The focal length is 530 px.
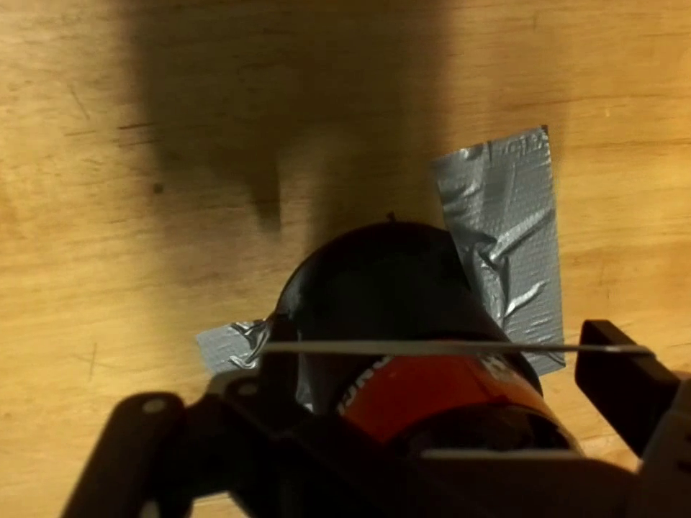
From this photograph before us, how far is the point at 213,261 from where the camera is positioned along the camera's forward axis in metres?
0.22

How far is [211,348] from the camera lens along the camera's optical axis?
0.764 feet

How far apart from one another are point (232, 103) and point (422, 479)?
152 millimetres

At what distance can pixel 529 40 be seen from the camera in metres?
0.20

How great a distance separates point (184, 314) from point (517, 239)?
148mm

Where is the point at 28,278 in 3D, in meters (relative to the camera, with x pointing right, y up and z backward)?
(-0.125, -0.008, -0.208)

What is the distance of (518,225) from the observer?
0.754 feet

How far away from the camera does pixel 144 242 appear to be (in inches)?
8.21

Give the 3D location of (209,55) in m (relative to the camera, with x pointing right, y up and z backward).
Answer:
(-0.047, 0.071, -0.184)

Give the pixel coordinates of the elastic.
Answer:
(380,347)

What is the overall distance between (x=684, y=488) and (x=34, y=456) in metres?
0.26

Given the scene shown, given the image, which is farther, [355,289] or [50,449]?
[50,449]

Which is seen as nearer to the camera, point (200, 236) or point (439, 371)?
point (439, 371)

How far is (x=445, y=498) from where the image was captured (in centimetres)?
7.7

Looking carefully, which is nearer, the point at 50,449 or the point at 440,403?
the point at 440,403

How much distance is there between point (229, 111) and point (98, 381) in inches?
5.24

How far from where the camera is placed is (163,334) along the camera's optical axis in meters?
0.23

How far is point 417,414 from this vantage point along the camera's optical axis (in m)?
0.14
